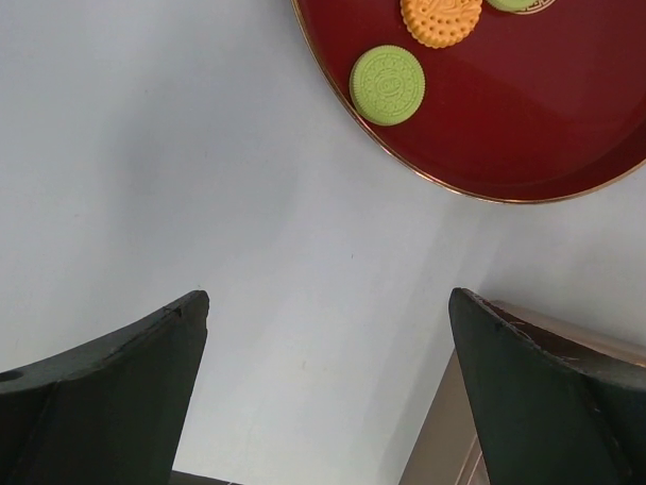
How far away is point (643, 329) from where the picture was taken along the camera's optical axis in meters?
0.317

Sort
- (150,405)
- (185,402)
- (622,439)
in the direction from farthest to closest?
(185,402), (150,405), (622,439)

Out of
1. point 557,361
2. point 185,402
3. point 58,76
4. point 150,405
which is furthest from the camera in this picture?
point 58,76

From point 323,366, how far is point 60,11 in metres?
0.249

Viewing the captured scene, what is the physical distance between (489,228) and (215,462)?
242 mm

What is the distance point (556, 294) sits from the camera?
29.7 centimetres

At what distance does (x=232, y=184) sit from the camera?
246 mm

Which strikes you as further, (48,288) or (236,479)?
(236,479)

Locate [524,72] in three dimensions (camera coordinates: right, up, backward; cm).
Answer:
(12.8, 10.8, -26.1)

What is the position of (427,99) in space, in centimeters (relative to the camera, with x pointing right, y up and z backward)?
(6.4, 8.7, -25.2)

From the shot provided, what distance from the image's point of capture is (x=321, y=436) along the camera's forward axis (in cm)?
28.4

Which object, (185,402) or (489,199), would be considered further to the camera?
(489,199)

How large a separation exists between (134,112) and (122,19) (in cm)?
4.7

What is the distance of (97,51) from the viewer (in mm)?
222

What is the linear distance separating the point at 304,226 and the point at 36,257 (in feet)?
0.498

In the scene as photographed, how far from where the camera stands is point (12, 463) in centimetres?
6.1

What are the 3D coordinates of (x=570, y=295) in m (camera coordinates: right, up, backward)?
(0.183, -0.039, -0.300)

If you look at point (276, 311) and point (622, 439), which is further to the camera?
point (276, 311)

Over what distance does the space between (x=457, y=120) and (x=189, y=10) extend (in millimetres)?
167

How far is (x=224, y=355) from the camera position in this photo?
262 millimetres

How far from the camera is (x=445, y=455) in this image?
262 mm

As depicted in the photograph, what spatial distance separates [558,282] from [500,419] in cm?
23.0

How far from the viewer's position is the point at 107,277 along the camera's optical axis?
0.794 ft
